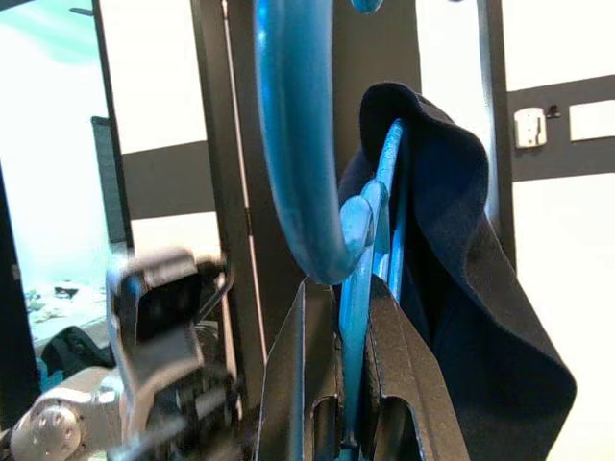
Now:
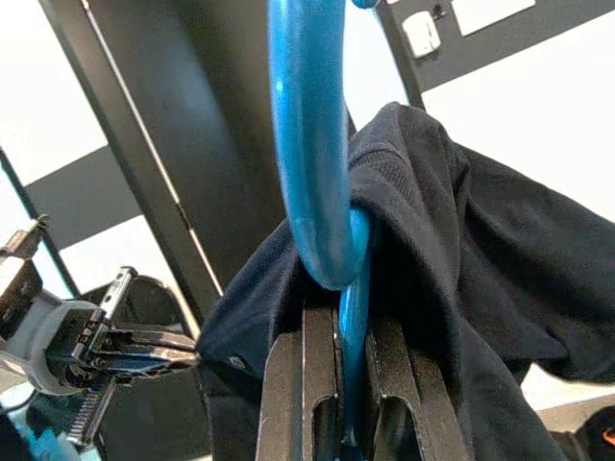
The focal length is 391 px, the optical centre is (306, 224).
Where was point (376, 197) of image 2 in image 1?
moved
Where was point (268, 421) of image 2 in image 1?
on the gripper
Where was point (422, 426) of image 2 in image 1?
on the gripper
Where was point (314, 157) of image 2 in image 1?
moved
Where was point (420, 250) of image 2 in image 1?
moved
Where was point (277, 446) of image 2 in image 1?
on the gripper
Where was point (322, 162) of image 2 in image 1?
moved
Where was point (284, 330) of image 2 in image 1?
on the gripper
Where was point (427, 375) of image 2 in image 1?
on the gripper
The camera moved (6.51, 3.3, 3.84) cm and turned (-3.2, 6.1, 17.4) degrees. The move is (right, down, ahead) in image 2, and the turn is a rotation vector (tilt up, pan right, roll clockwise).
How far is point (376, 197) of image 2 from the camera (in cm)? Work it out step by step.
Same point in image 1: it moved, so can't triangulate
Estimated depth ≈ 7.7 cm
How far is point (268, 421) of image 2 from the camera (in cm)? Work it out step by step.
Same point in image 1: it moves with the camera, so can't triangulate
Estimated depth ≈ 6.3 cm
